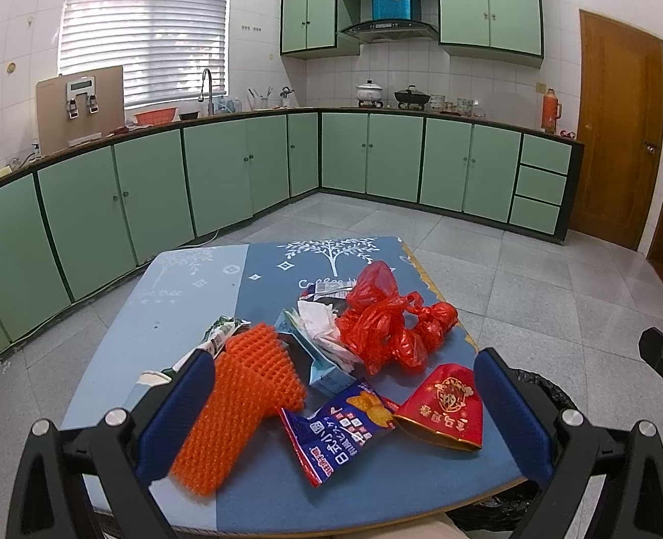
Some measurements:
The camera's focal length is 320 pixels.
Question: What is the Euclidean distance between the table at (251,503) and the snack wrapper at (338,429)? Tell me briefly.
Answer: approx 110mm

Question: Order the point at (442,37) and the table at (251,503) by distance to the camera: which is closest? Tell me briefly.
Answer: The table at (251,503) is closer.

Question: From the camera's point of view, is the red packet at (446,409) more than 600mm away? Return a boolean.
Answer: False

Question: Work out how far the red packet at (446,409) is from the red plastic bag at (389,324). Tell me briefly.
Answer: Best guess: 112mm.

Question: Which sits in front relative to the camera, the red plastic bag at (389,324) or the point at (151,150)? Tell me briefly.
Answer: The red plastic bag at (389,324) is closest.

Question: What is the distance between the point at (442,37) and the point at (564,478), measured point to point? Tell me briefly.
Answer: roughly 2611mm

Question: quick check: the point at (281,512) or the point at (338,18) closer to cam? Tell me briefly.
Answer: The nearer one is the point at (281,512).

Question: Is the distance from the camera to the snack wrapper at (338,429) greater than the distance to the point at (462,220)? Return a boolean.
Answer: False

